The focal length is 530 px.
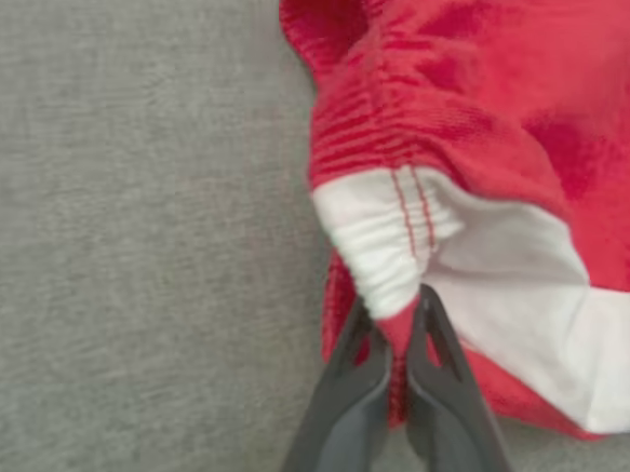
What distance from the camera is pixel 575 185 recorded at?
0.464 feet

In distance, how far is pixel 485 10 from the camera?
0.418ft

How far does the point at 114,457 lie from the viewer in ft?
0.364

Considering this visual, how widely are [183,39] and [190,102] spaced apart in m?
0.025

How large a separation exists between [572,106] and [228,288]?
98 mm

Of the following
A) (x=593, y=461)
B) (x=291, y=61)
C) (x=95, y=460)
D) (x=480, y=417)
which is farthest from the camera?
(x=291, y=61)

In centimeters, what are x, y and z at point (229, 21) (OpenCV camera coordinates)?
(-2.7, -6.9, 17.8)

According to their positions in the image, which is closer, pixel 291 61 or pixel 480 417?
pixel 480 417

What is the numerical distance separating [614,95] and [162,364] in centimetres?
13.7

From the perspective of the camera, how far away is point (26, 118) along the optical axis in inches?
5.69

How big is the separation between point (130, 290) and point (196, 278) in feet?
0.049

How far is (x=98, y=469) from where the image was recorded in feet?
0.359

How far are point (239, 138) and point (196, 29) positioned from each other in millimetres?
44

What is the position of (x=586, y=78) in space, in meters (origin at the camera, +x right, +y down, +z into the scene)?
(0.070, -0.041, 0.130)

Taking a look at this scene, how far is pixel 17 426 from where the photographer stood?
11.0cm

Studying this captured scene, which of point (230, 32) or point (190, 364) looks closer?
point (190, 364)

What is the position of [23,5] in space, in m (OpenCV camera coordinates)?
(-0.083, -0.066, 0.164)

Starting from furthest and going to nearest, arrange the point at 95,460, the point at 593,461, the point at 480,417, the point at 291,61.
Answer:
the point at 291,61
the point at 593,461
the point at 95,460
the point at 480,417

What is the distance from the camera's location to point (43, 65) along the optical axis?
15.4 cm

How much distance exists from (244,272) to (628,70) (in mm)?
120

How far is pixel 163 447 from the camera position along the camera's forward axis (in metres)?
0.113

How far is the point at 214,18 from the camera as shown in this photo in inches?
6.98

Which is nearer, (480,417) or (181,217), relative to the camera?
(480,417)
